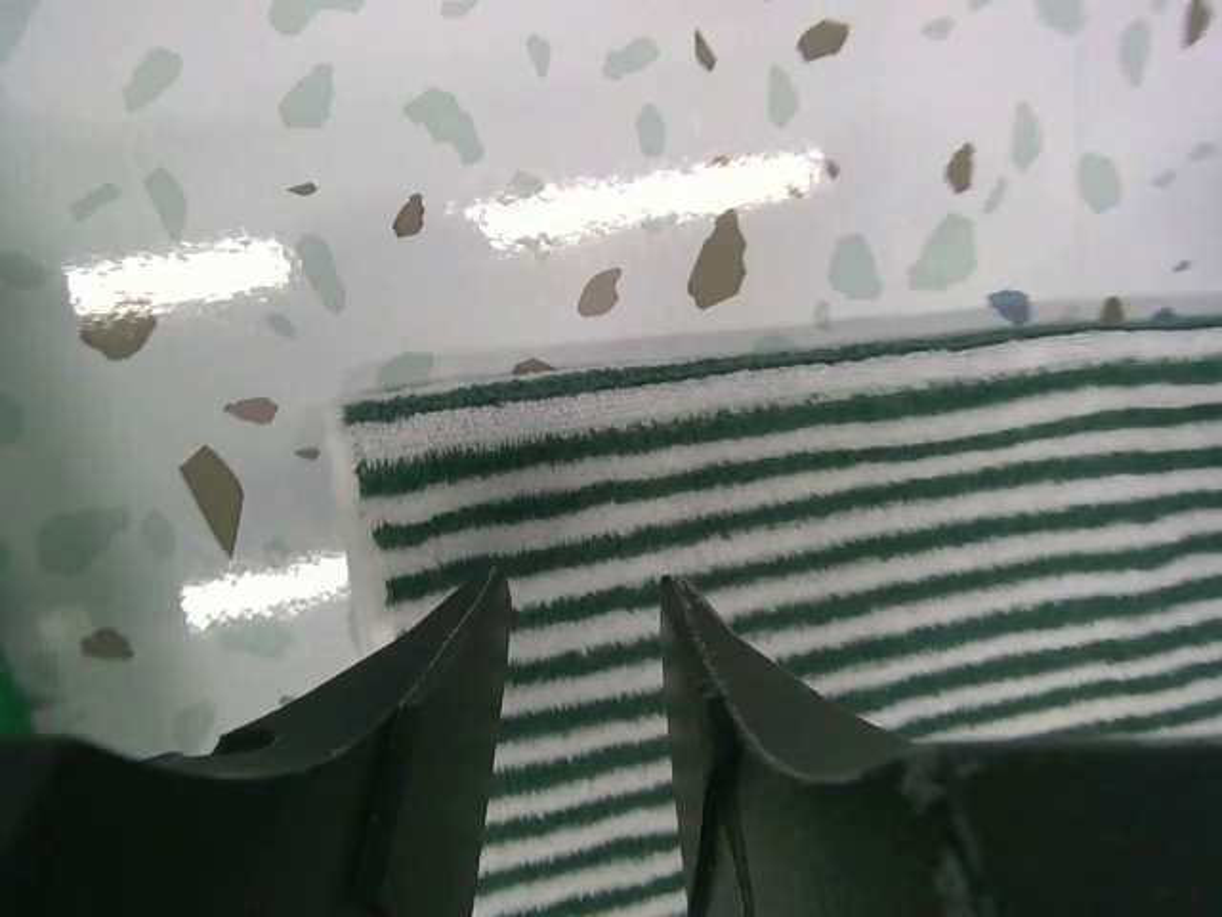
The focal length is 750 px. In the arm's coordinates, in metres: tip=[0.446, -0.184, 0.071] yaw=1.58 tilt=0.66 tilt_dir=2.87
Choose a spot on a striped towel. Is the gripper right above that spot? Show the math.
Striped towel: pixel (965, 530)
Spot straight below the gripper: (548, 516)
Error right in the image ≈ 0.131 m
Error up in the image ≈ -0.012 m
Image right, in the arm's axes = (cos(yaw), sin(yaw)) = (cos(1.58), sin(1.58)) = (-0.009, 1.000)
Image up, in the arm's axes = (-sin(yaw), cos(yaw)) = (-1.000, -0.009)
Move = error right × image right + error up × image up = 0.131 × (-0.009, 1.000) + (-0.012) × (-1.000, -0.009) = (0.011, 0.131) m
New position = tip + move = (0.446, -0.184) + (0.011, 0.131) = (0.457, -0.053) m
Length of the move = √(0.011² + 0.131²) = 0.131 m
Lined up (within 0.02 m)? 0.131 ≥ 0.02, so no
